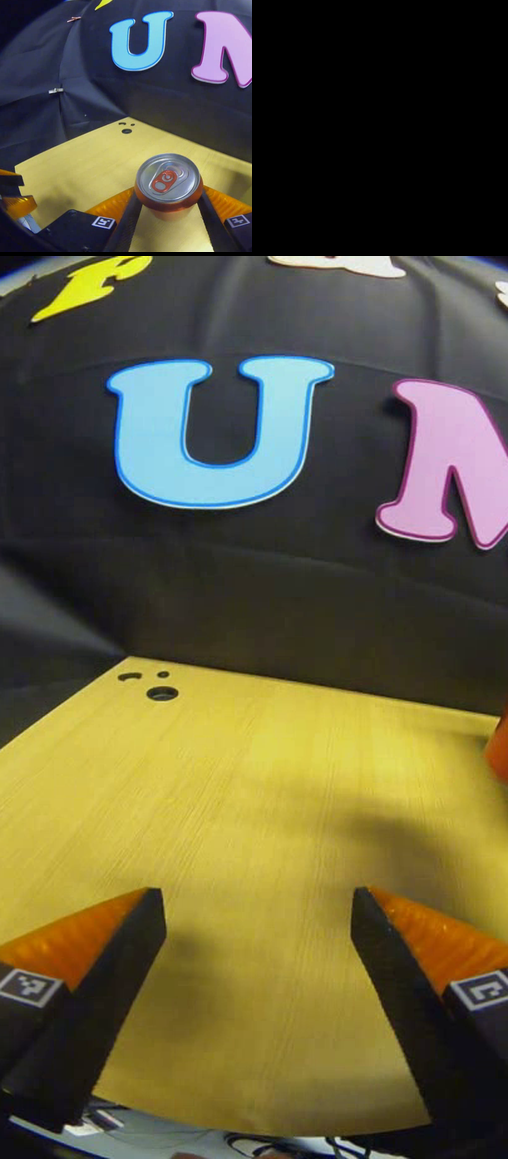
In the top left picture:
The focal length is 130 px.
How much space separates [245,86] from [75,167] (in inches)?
25.58

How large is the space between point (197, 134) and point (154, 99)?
252 mm

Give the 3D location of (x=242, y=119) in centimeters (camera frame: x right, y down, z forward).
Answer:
(35.7, -2.9, 29.4)

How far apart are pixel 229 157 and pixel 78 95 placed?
3.070 ft

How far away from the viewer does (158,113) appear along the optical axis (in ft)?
1.965

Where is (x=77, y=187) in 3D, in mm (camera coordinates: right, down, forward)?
(-178, 217, 373)

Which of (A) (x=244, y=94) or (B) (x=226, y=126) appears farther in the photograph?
(B) (x=226, y=126)

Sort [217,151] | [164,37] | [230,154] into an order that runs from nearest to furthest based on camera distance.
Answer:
[164,37], [230,154], [217,151]

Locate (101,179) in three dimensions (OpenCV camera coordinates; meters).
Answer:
(-0.093, 0.195, 0.408)

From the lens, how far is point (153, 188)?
0.297 feet

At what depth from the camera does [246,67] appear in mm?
208

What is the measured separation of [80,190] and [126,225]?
14.37 inches

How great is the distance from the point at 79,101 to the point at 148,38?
0.637 m

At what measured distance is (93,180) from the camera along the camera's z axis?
1.321 ft

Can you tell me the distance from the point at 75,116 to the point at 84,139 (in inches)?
14.10

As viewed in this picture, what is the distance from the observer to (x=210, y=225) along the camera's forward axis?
0.053m

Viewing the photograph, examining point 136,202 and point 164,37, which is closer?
point 136,202

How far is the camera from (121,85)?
0.642 metres

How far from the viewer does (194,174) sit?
0.089 m

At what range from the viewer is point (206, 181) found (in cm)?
32.8

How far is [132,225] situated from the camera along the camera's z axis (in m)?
0.075

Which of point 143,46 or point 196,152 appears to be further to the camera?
point 196,152

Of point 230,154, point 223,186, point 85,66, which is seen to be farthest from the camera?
point 85,66
